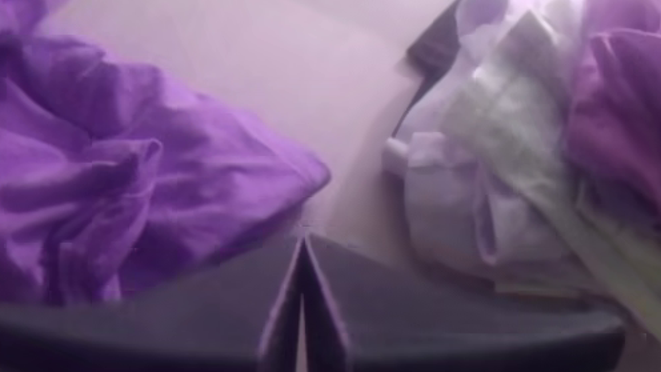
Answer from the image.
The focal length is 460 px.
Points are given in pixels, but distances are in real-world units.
The distance from the spot at [627, 288] to the spot at [279, 76] is 0.287 m.
The actual distance between the spot at [456, 251] and the spot at [395, 70] is close to 0.157 m.
The spot at [627, 288] sits 0.235 m from the camera.
